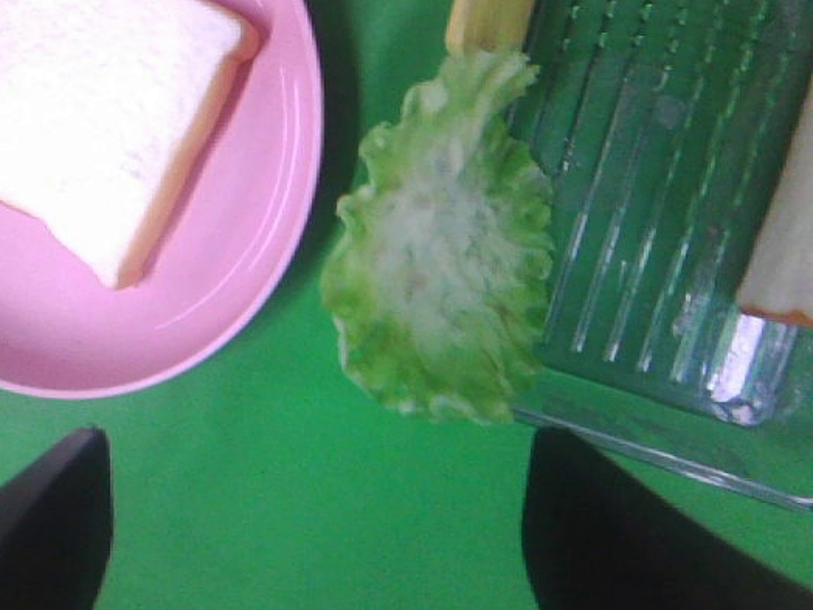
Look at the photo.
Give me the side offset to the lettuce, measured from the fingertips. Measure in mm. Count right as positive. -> 38
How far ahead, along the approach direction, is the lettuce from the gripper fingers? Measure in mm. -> 112
